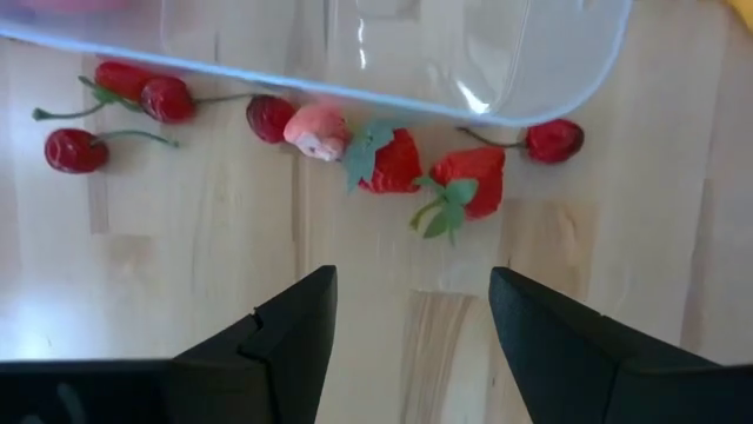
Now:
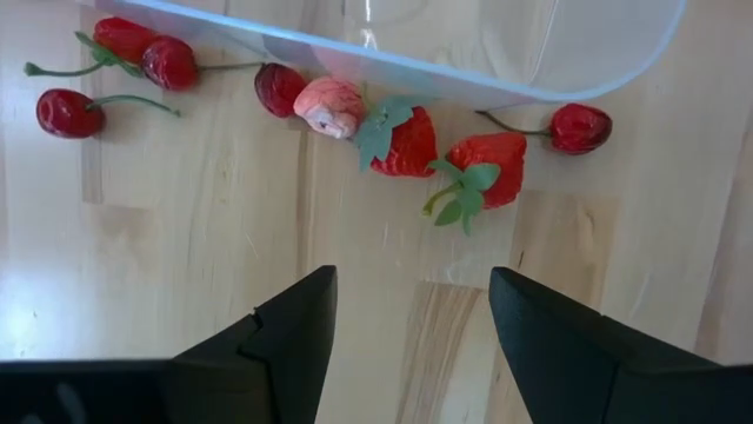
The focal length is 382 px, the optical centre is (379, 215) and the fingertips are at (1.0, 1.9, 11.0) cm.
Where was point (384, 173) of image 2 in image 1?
[371, 192]
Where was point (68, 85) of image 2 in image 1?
[73, 124]
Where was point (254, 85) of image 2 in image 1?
[246, 115]
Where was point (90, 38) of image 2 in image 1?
[91, 81]
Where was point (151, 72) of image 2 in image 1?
[149, 108]
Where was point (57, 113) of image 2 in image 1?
[64, 151]
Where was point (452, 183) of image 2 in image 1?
[436, 197]
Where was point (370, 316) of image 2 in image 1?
[367, 326]
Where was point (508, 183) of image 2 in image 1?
[488, 196]
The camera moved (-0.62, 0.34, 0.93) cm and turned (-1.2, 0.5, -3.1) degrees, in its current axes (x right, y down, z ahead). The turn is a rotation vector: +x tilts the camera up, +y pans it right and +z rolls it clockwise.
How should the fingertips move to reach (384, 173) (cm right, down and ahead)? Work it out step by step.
Match in image 1: (371, 192)
Lens distortion: small
With the camera's turn undone = (371, 192) rotated by (1.2, -0.5, 3.1) degrees = (369, 183)
Parallax in x = 369 - 384 = -15 px
Pixels from centre = 369 - 379 = -10 px
Depth = (focal length * move right - pixels from centre * move ahead) / parallax = (382 * (-0.62) - (-10) * 0.93) / (-15) = (-236.84 - (-9.3)) / (-15) = -227.54 / (-15) = 15.2 cm
Right of the camera = (x - centre x) * depth / focal length = (384 - 379) * 15.2 / 382 = 0.2 cm
Down from the camera = (y - centre y) * depth / focal length = (173 - 215) * 15.2 / 382 = -1.7 cm
Offset = (right, down, depth) - fingertips = (0.2, -1.7, 15.2) - (1.0, 1.9, 11.0) = (-0.8, -3.6, 4.2) cm
Between the fingers? no
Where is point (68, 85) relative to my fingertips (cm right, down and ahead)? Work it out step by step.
Match in image 1: (73, 124)
Lens distortion: small
With the camera's turn undone = (73, 124) rotated by (1.2, -0.5, 3.1) degrees = (71, 98)
Parallax in y = 98 - 85 = 13 px
Pixels from centre = 98 - 215 = -117 px
Depth = (focal length * move down - pixels from centre * move ahead) / parallax = (382 * 0.34 - (-117) * 0.93) / 13 = (129.88 - (-108.81)) / 13 = 238.69 / 13 = 18.4 cm
Right of the camera: about -15.2 cm
Down from the camera: about -6.4 cm
Offset = (right, down, depth) - fingertips = (-15.2, -6.4, 18.4) - (1.0, 1.9, 11.0) = (-16.2, -8.3, 7.4) cm
Between the fingers? no
